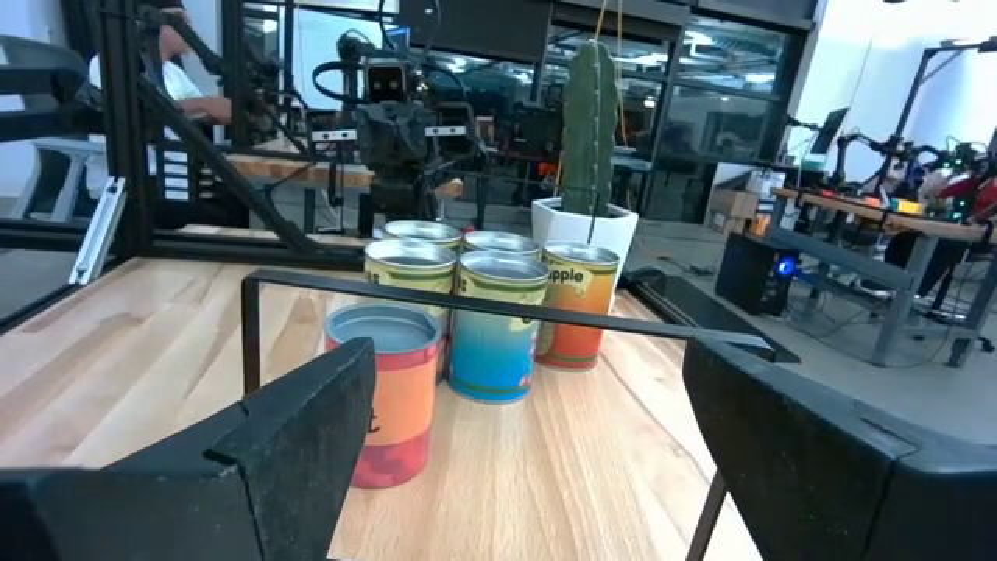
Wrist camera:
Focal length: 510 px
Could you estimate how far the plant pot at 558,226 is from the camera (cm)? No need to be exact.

about 64 cm

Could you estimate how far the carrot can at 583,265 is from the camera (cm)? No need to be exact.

about 42 cm

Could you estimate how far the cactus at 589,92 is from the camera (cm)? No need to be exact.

about 61 cm

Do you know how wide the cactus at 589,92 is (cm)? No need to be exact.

about 6 cm

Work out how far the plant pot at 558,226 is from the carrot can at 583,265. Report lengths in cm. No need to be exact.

about 22 cm

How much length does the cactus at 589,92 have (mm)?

about 206 mm

